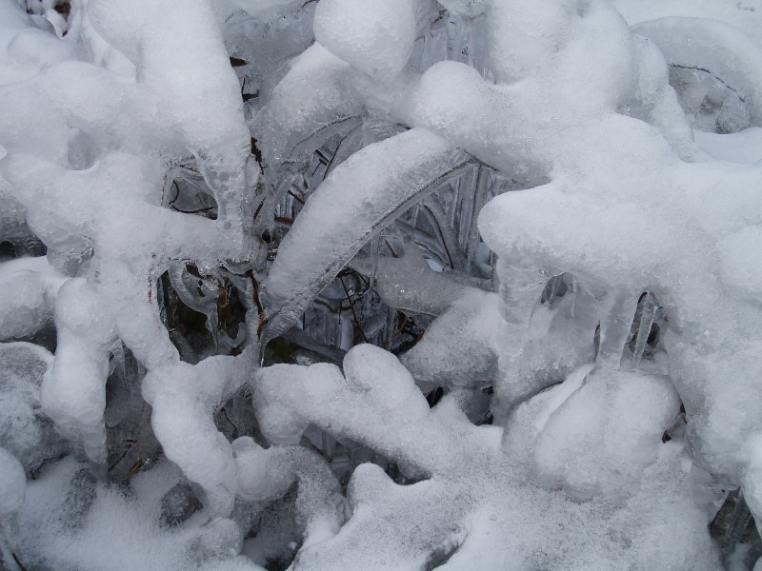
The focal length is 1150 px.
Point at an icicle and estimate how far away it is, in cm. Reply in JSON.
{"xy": [615, 327], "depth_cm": 78.3}
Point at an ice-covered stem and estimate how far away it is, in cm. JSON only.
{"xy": [361, 409], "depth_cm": 85.8}
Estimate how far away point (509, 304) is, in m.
0.80
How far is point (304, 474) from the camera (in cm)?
87.3
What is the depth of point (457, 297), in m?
0.92
